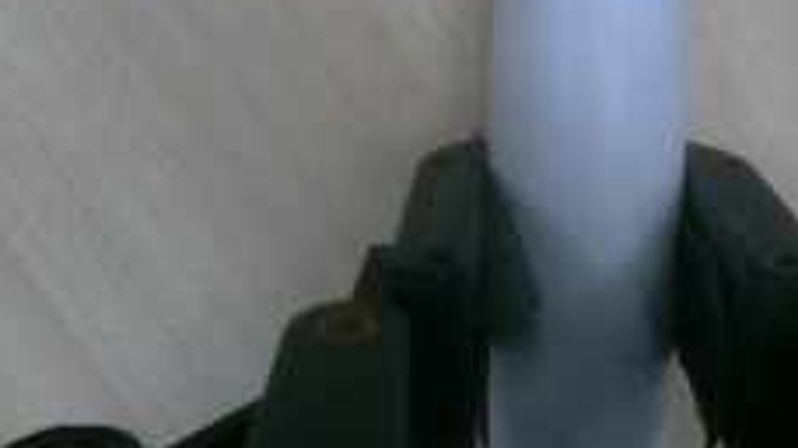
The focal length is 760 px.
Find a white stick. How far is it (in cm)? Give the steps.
Location: (586, 134)
Opposite edges: (491, 149), (683, 151)
Size in the image = √((683 - 491)² + (151 - 149)²) = 192 px
Physical size ≈ 2.2 cm
Distance from the camera = focal length · physical size / size in the image = 760 · 2.2 / 192 = 8.7 cm
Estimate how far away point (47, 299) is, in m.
0.111
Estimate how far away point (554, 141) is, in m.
0.083
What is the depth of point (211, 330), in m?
0.114
